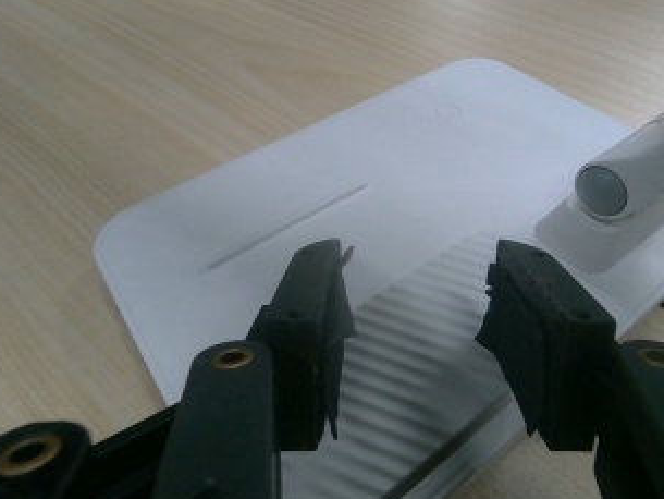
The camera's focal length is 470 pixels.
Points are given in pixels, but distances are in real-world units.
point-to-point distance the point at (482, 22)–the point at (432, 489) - 0.237 m
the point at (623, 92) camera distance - 0.199 m
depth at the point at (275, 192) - 0.152 m
